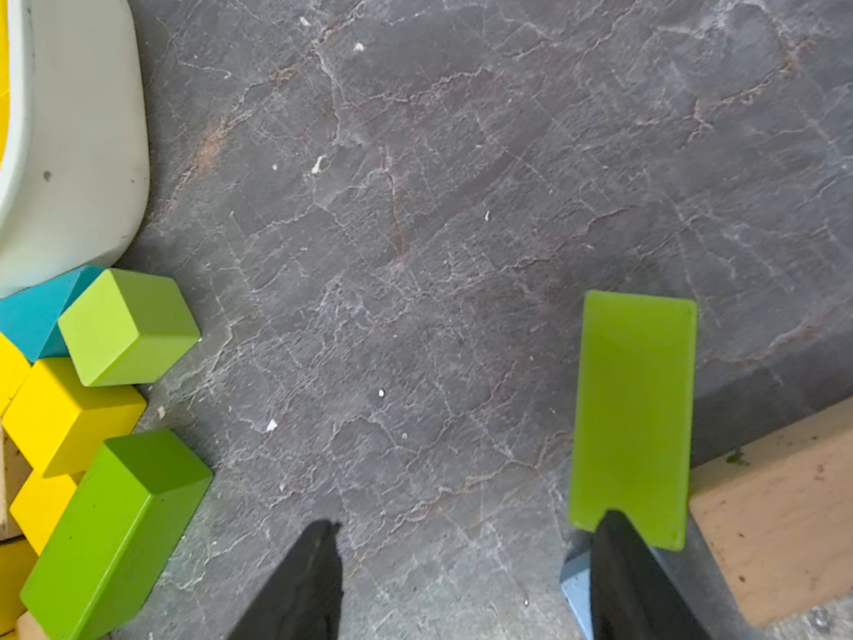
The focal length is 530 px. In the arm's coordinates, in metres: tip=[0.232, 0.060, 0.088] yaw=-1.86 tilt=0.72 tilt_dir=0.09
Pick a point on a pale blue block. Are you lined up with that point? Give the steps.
Pale blue block: pixel (573, 589)
Where the gripper would land if lowered vertically: (538, 478)
Offset right in the picture ≈ 0.012 m
Offset up in the picture ≈ -0.025 m
Picture right, in the arm's axes = (cos(yaw), sin(yaw)) = (cos(-1.86), sin(-1.86)) = (-0.285, -0.958)
Picture up, in the arm's axes = (-sin(yaw), cos(yaw)) = (0.958, -0.285)
Move = offset right · picture right + offset up · picture up = 0.012 · (-0.285, -0.958) + (-0.025) · (0.958, -0.285) = (-0.027, -0.004) m
Goal = tip + move = (0.232, 0.060) + (-0.027, -0.004) = (0.205, 0.056) m
Distance to move = √((-0.027)² + (-0.004)²) = 0.027 m
Lined up (within 0.02 m)? 0.027 ≥ 0.02, so no
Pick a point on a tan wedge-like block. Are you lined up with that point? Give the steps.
Tan wedge-like block: pixel (847, 506)
Where the gripper would land if lowered vertically: (538, 478)
Offset right in the picture ≈ 0.076 m
Offset up in the picture ≈ 0.004 m
Picture right, in the arm's axes = (cos(yaw), sin(yaw)) = (cos(-1.86), sin(-1.86)) = (-0.285, -0.958)
Picture up, in the arm's axes = (-sin(yaw), cos(yaw)) = (0.958, -0.285)
Move = offset right · picture right + offset up · picture up = 0.076 · (-0.285, -0.958) + 0.004 · (0.958, -0.285) = (-0.018, -0.074) m
Goal = tip + move = (0.232, 0.060) + (-0.018, -0.074) = (0.214, -0.014) m
Distance to move = √((-0.018)² + (-0.074)²) = 0.076 m
Lined up (within 0.02 m)? 0.076 ≥ 0.02, so no
